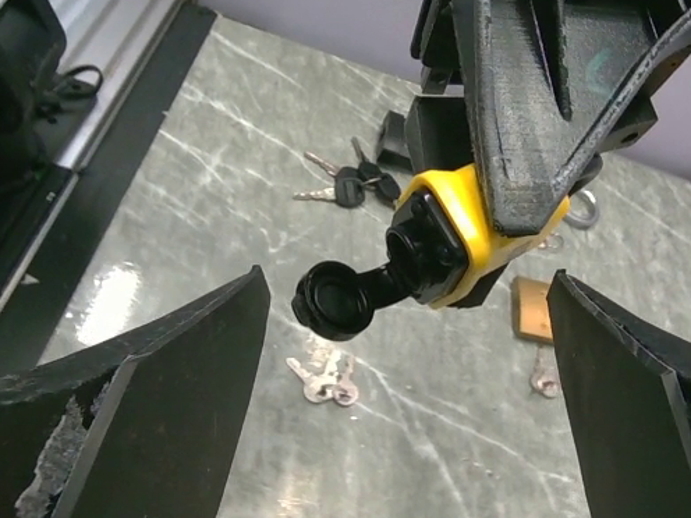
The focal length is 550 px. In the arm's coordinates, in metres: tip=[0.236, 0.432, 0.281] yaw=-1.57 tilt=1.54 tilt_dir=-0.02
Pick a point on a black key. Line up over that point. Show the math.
Black key: at (348, 185)
Going straight down, the gripper lands at: (405, 289)
Error right in the image ~ 0.030 m (measured parallel to the ground, though from here the point appears left of the landing spot)
Error up in the image ~ 0.251 m
Image right, in the arm's axes = (cos(yaw), sin(yaw)) = (cos(-1.57), sin(-1.57)) = (0.001, -1.000)
Image up, in the arm's axes = (-sin(yaw), cos(yaw)) = (1.000, 0.001)
Move = error right * image right + error up * image up = 0.030 * (0.001, -1.000) + 0.251 * (1.000, 0.001) = (0.251, -0.030) m
Goal = tip + move = (0.236, 0.432) + (0.251, -0.030) = (0.487, 0.402) m
Length of the move = sqrt(0.251**2 + (-0.030)**2) = 0.253 m
Lined up to begin with (within 0.02 m)? 0.253 >= 0.02, so no
